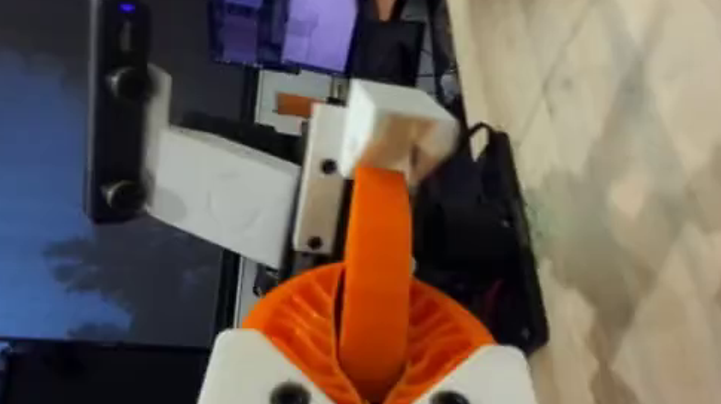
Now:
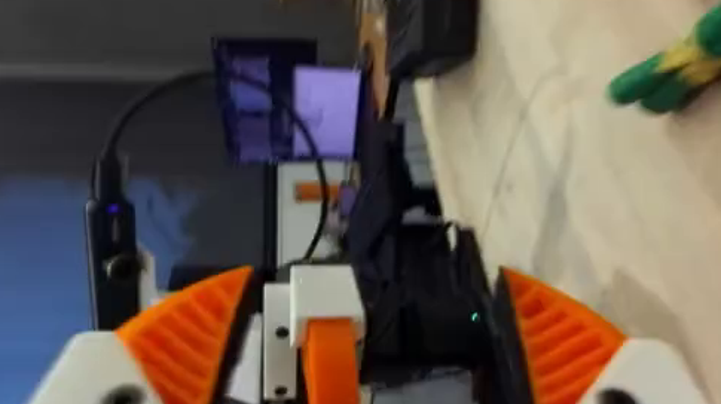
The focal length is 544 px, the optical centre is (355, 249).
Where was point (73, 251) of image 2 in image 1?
[30, 134]
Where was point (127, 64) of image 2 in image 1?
out of view
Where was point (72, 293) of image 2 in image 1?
[26, 178]
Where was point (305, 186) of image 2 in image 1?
[288, 97]
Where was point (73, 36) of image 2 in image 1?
out of view
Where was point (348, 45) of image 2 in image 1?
out of view
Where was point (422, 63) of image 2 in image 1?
out of view
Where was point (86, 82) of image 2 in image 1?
out of view
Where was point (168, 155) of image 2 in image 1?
hidden
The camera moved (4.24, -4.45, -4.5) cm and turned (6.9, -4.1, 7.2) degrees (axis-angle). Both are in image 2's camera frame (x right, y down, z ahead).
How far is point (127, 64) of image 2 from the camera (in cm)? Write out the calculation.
In image 1: out of view, so can't triangulate
Estimated depth ≈ 239.8 cm
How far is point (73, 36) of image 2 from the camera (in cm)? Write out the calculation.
In image 1: out of view, so can't triangulate
Estimated depth ≈ 227.5 cm
